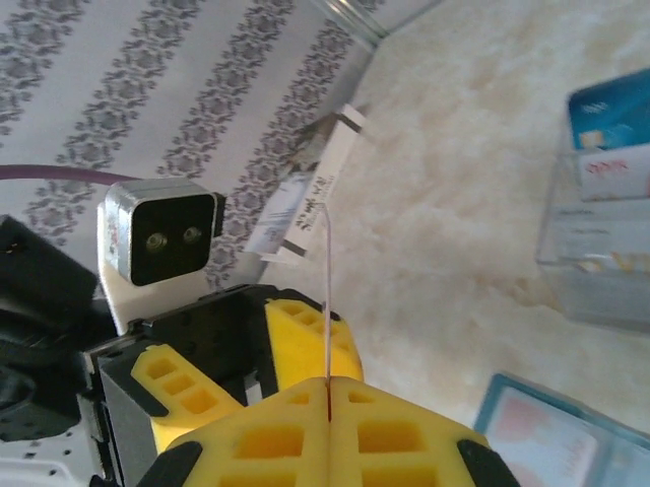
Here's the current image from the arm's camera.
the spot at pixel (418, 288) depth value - 371 mm
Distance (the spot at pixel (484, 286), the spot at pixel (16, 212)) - 670 mm
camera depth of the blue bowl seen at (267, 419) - Not in the image
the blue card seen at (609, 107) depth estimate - 216 mm
